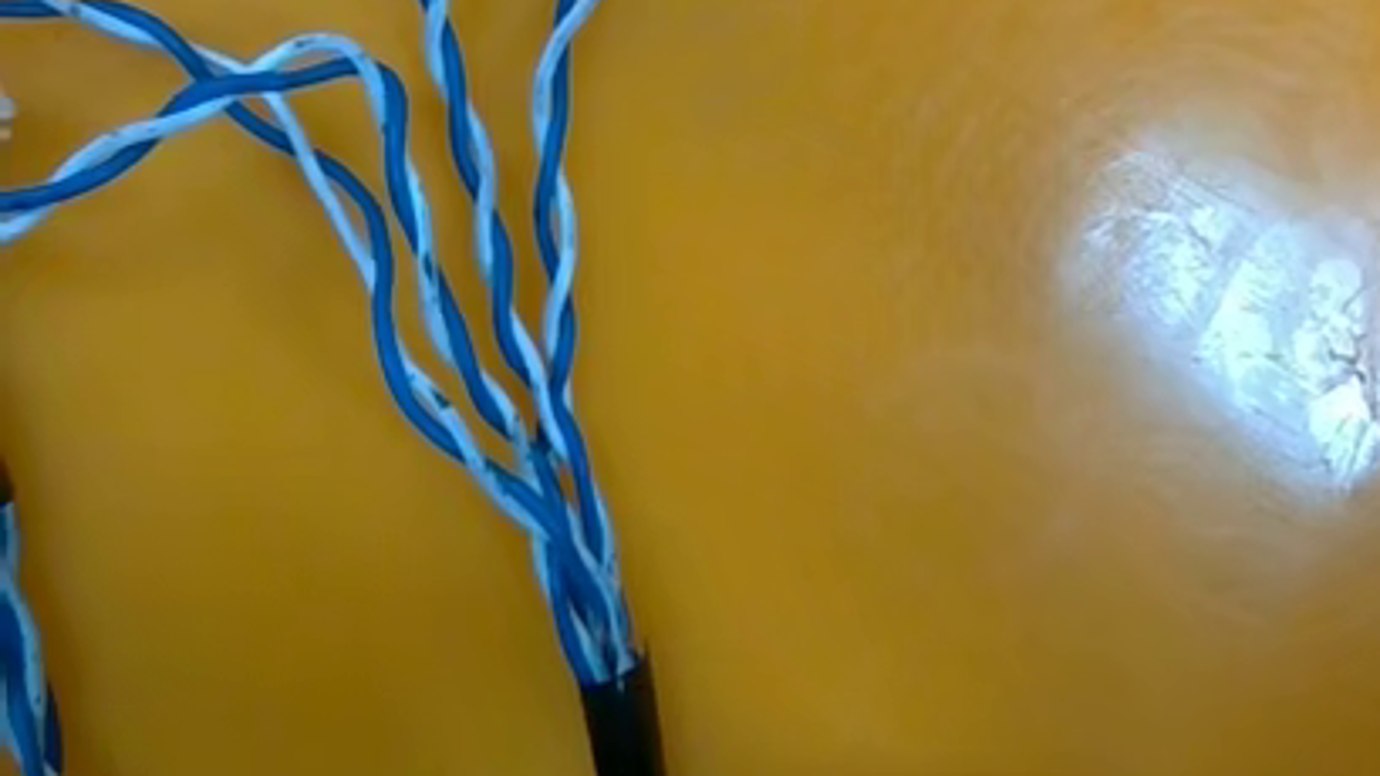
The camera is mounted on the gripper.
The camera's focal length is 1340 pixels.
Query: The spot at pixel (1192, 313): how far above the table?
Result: Approx. 0.0 cm.
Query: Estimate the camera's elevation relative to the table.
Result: Approx. 9.7 cm.
